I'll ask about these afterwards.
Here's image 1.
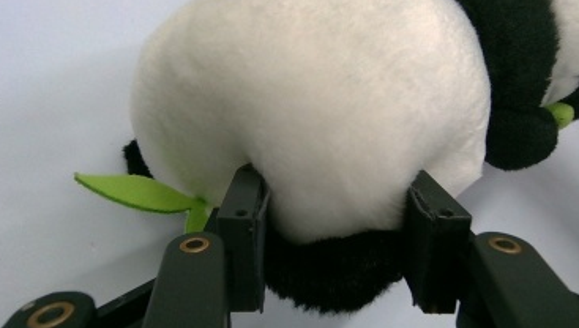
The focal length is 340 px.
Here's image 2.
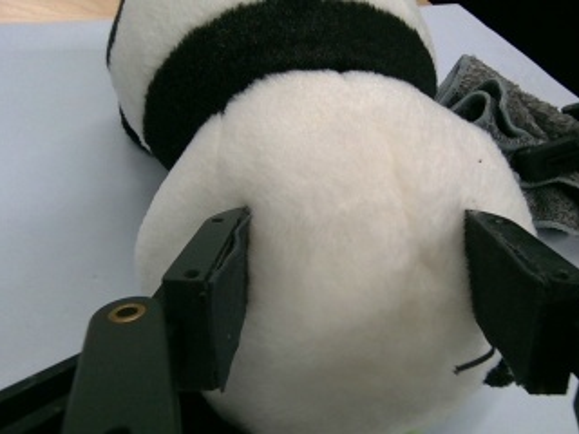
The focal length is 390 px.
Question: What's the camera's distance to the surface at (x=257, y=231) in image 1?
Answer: Approx. 3.0 inches

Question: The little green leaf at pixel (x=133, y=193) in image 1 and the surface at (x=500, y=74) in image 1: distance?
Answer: Approx. 5.6 inches

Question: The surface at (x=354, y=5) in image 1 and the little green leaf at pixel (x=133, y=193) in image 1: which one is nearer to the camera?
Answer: The surface at (x=354, y=5) in image 1

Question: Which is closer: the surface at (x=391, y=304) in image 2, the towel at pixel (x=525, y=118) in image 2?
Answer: The surface at (x=391, y=304) in image 2

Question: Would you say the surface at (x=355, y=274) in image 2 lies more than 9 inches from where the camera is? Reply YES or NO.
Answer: NO

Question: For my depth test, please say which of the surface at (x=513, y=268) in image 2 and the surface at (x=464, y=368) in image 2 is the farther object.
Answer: The surface at (x=464, y=368) in image 2

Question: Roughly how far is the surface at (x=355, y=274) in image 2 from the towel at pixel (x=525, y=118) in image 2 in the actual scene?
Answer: Approx. 10.5 inches

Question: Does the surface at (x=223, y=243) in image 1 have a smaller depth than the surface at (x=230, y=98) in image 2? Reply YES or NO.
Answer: YES

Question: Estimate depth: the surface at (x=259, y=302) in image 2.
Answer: Approx. 4.5 inches

